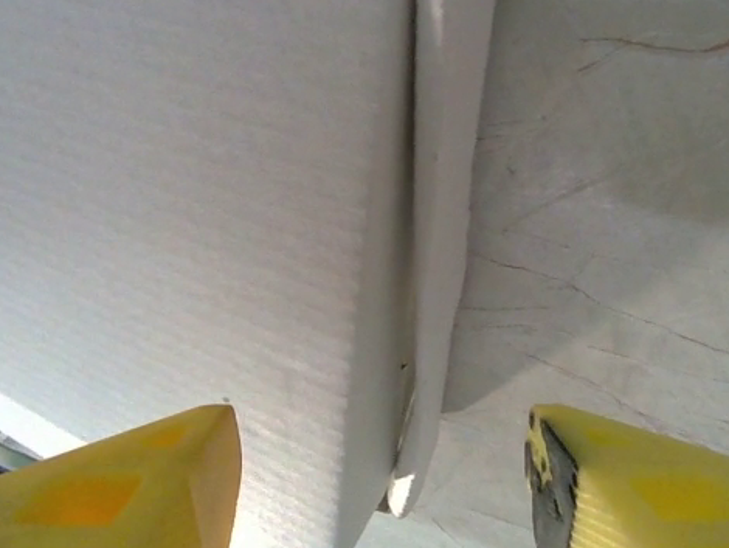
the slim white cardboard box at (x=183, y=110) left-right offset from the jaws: 3.1 cm left.
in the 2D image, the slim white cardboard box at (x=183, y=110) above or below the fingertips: Above.
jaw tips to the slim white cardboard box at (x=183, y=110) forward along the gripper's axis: 2.4 cm.
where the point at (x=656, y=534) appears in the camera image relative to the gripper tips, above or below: Below.
